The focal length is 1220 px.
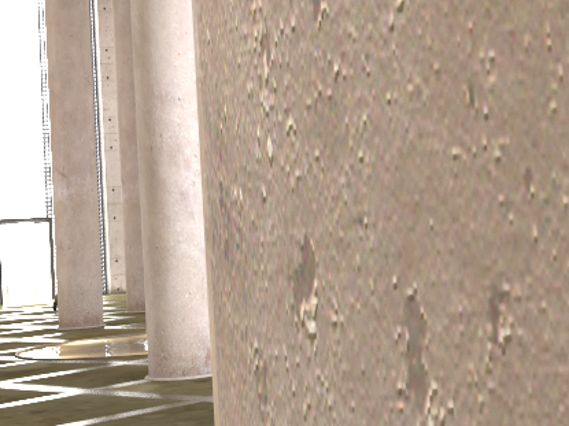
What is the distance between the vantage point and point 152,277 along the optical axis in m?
13.2

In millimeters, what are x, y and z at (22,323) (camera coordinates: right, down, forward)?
(-5170, 2175, 25004)

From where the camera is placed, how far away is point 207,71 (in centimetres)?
129

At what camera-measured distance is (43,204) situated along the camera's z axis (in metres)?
35.7

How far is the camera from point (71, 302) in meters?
22.3

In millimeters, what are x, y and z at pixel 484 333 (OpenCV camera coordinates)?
(169, 102, 1024)

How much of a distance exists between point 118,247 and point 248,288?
36143 millimetres

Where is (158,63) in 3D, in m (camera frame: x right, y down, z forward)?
(-1.35, -1.61, 13.17)

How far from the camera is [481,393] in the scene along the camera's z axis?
3.37 ft

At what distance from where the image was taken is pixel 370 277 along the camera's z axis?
3.53 ft

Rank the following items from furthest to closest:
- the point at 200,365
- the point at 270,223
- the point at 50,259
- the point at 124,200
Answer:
1. the point at 50,259
2. the point at 124,200
3. the point at 200,365
4. the point at 270,223

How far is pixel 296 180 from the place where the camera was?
1.13 meters

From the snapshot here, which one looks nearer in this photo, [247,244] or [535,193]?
[535,193]

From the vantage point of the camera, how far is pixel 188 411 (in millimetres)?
10666

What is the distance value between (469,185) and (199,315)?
482 inches

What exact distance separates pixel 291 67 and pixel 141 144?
12299 millimetres

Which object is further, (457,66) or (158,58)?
(158,58)

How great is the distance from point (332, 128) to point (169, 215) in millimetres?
12107

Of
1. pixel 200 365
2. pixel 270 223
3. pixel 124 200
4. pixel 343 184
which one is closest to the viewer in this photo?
pixel 343 184

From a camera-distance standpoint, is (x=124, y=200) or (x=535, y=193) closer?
(x=535, y=193)

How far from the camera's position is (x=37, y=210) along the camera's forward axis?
116 feet

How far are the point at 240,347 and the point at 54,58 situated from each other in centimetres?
2183

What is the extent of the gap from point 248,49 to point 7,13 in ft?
115
